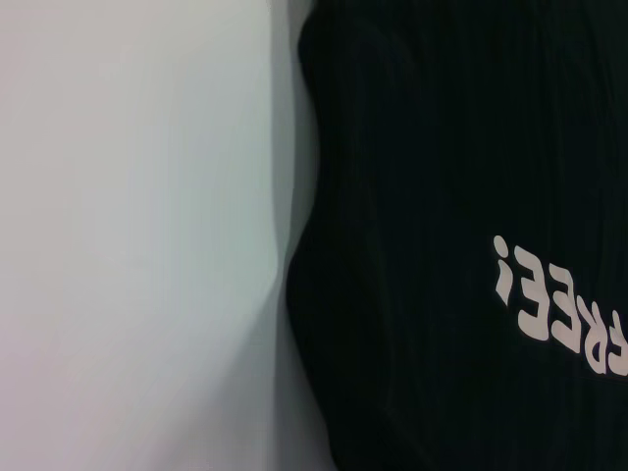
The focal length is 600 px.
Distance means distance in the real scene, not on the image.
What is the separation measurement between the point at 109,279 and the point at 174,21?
4.02 inches

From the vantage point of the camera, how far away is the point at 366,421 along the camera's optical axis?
216mm

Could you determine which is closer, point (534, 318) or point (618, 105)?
point (534, 318)

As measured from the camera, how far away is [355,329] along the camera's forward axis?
218mm

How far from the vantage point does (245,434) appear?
0.19 m

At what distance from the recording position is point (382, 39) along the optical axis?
283 millimetres

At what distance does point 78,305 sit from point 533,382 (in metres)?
0.24

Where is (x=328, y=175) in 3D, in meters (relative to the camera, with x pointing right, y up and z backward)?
(0.008, 0.025, -0.235)

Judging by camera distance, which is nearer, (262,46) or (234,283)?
(234,283)

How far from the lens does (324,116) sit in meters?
0.25

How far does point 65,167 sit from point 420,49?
8.40 inches

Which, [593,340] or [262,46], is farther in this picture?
[593,340]

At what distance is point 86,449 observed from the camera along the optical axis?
15.9 centimetres

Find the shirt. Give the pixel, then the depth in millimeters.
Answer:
(442,147), 315 millimeters

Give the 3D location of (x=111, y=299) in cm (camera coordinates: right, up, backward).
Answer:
(-5.7, -1.8, -17.4)

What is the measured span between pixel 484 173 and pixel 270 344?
0.19m

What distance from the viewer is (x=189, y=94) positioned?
0.22 metres

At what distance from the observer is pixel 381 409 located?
0.720 feet
